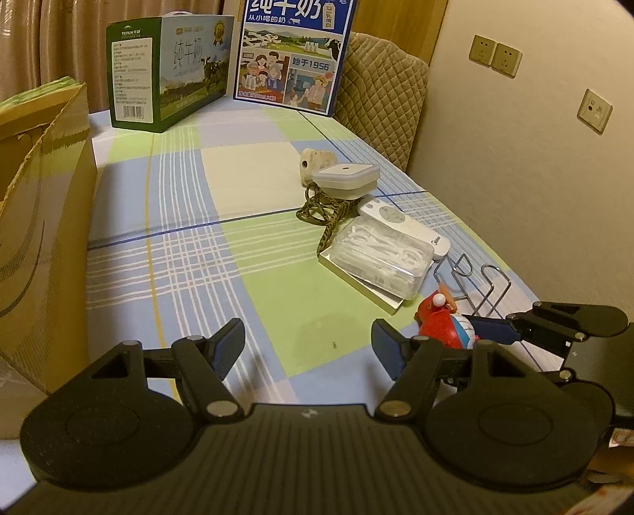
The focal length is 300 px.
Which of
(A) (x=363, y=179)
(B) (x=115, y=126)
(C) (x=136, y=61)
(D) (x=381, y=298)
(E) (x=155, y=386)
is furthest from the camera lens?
(B) (x=115, y=126)

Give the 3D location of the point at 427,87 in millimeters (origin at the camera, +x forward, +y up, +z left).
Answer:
(838, 560, -402)

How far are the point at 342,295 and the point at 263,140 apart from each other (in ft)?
1.025

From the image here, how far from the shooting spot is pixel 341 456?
4.5cm

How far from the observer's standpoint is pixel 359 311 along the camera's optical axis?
24.1cm

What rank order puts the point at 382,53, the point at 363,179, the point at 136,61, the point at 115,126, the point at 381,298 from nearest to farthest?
1. the point at 381,298
2. the point at 363,179
3. the point at 136,61
4. the point at 115,126
5. the point at 382,53

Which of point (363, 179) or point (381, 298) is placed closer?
point (381, 298)

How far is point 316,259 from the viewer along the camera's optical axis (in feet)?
0.912

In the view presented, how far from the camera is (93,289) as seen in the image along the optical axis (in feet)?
0.667

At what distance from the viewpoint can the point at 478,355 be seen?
8.0 centimetres

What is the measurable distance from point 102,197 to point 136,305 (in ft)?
0.568

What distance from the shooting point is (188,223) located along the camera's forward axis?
28.4 cm

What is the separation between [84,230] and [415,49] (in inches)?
37.91

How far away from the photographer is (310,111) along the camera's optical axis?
0.584 metres

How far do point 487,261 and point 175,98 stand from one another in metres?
0.544

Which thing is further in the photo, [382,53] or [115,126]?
[382,53]

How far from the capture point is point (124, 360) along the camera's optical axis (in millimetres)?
77

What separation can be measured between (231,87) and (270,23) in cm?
19.0

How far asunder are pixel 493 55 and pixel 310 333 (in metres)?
0.907

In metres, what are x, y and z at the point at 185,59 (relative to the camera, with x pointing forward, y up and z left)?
(0.399, 0.333, 0.215)

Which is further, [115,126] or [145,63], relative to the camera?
[115,126]

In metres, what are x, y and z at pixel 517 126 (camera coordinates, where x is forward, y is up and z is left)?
(0.615, 0.347, -0.576)

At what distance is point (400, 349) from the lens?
10.3cm
